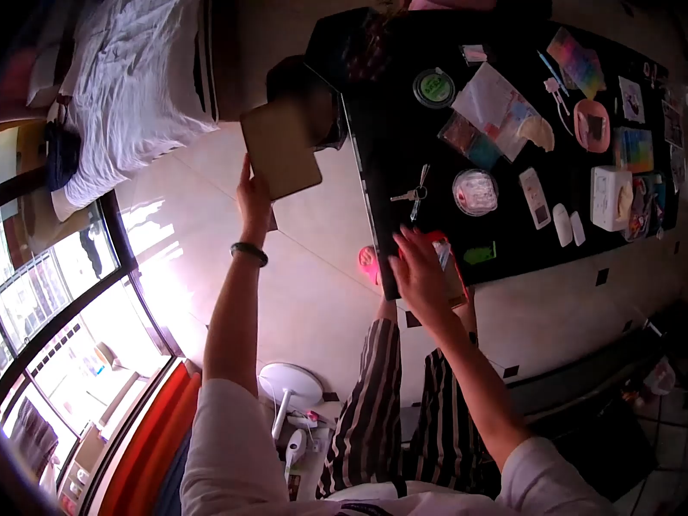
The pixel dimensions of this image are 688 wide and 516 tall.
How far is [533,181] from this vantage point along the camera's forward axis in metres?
0.489

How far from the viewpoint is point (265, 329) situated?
1.297m

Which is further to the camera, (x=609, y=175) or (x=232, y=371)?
(x=609, y=175)

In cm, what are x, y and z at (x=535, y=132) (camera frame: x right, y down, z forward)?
(43.7, -29.1, 44.3)

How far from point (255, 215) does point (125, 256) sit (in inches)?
58.24

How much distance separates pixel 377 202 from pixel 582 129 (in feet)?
1.875

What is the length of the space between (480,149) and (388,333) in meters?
0.565

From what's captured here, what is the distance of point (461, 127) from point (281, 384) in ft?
4.937

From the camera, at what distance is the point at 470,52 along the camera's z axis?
1.320ft

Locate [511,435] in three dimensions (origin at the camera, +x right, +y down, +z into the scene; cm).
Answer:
(24.4, 27.5, 27.3)

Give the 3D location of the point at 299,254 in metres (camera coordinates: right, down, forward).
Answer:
(-0.190, -0.013, 1.116)

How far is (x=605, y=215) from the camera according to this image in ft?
1.388

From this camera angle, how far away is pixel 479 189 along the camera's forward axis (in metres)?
0.474

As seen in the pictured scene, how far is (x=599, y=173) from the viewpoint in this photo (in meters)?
0.417

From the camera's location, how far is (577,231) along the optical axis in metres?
0.516

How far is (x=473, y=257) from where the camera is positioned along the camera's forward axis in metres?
0.598

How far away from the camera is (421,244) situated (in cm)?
41.3

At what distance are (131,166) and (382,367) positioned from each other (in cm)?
96.9

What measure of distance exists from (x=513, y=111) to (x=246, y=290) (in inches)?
25.36
